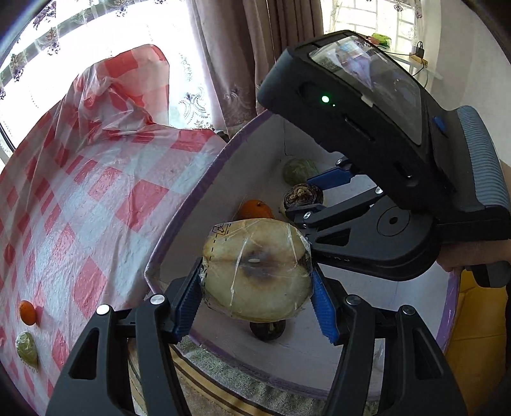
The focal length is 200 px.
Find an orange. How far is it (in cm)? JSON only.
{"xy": [254, 208], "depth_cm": 25.0}
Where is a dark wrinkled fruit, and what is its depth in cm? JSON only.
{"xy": [268, 331], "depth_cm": 17.9}
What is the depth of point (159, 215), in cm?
17.2
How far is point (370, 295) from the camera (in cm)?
20.1
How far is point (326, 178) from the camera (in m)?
0.17
